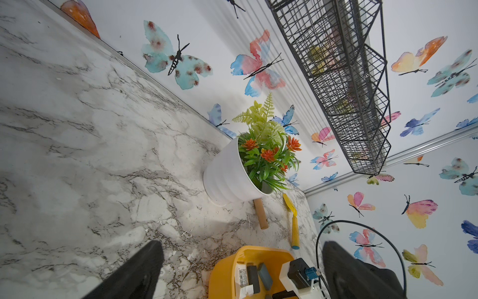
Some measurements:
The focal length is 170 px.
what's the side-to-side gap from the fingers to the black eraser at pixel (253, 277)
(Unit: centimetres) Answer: right by 2.3cm
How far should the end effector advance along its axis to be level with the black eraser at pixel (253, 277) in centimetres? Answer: approx. 13.2cm
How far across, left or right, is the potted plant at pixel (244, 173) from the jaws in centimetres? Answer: right by 0.6cm
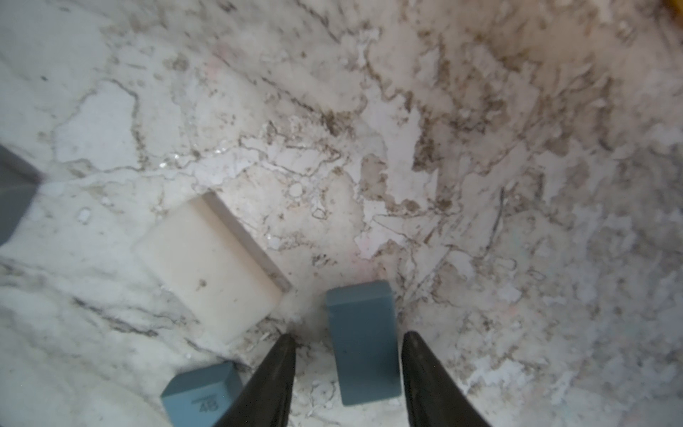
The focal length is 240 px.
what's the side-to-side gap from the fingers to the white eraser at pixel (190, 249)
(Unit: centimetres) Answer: left by 5.0cm
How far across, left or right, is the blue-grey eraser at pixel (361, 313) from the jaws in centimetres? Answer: right by 0.6cm
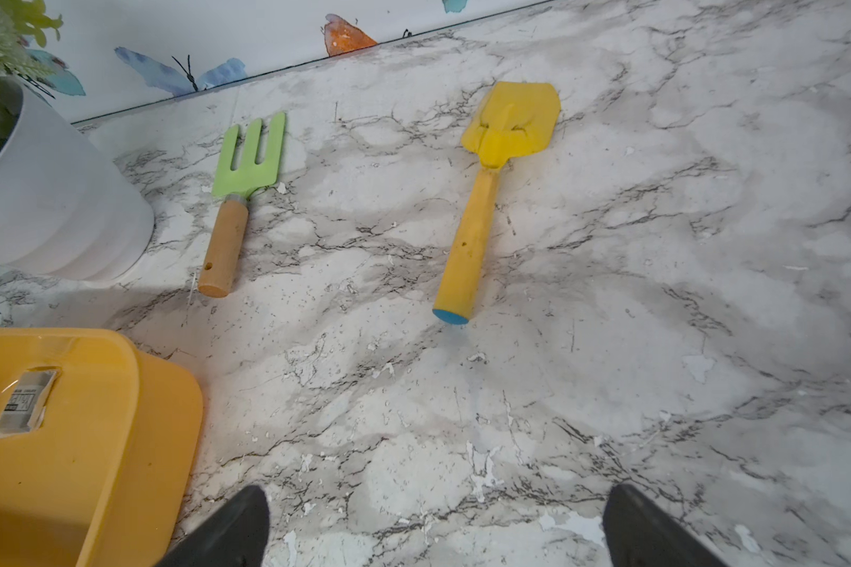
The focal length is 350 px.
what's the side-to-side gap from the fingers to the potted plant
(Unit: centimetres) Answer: left by 28.5cm
